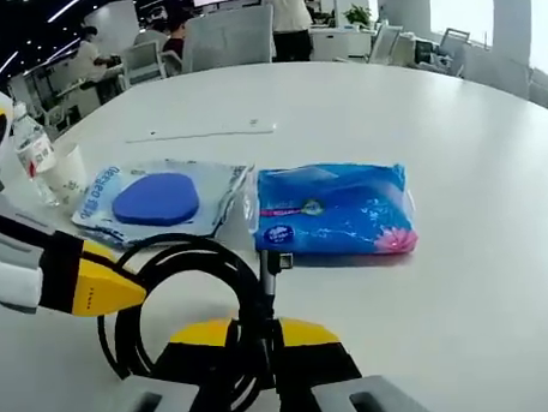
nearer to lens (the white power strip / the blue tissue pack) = blue tissue pack
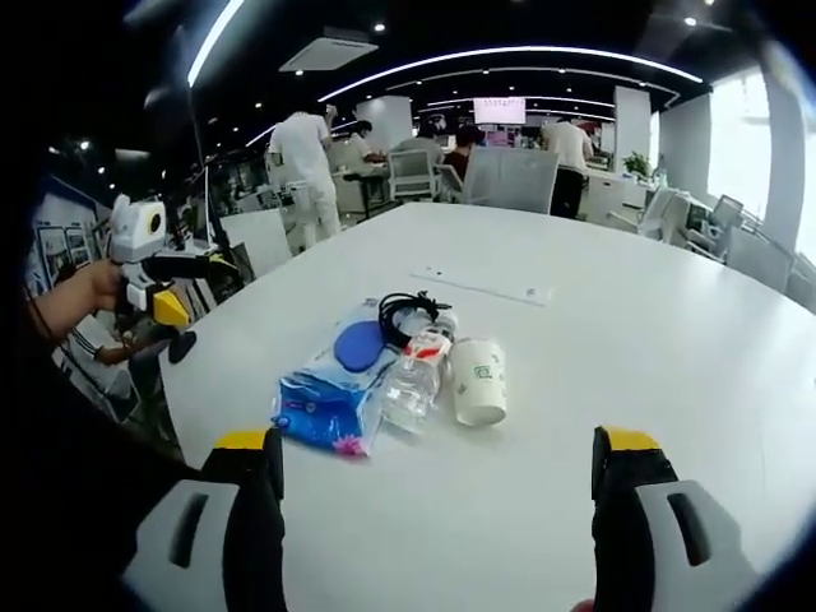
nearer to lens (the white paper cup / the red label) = white paper cup
